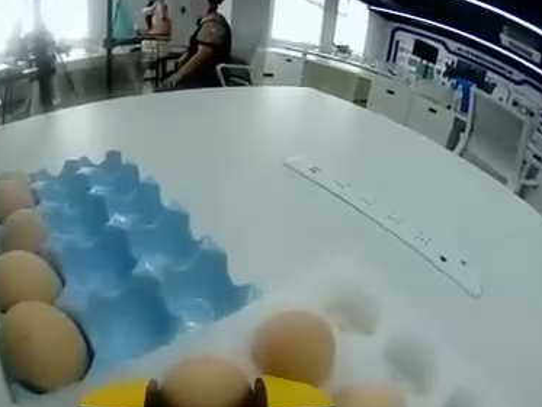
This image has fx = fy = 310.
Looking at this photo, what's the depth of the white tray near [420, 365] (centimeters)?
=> Close to 14.8 centimeters.
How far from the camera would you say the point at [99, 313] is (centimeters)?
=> About 13.5 centimeters from the camera.
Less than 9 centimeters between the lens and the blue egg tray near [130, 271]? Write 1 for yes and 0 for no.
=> 0
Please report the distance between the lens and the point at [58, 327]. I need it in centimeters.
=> The point at [58, 327] sits about 10.4 centimeters away.
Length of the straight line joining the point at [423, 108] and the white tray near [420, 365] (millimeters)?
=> I'd say 2540 millimeters.
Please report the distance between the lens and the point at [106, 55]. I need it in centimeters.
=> About 153.1 centimeters from the camera.
